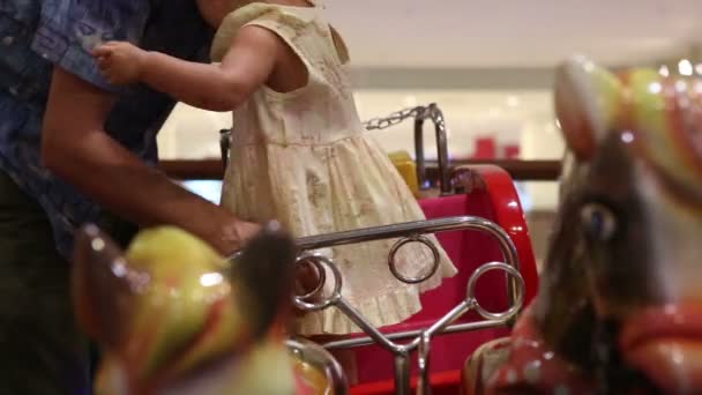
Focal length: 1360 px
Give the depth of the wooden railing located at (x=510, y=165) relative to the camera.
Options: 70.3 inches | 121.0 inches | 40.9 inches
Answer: 121.0 inches
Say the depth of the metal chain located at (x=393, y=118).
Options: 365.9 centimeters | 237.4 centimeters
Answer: 237.4 centimeters
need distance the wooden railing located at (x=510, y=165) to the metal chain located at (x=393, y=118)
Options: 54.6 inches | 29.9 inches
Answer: 29.9 inches
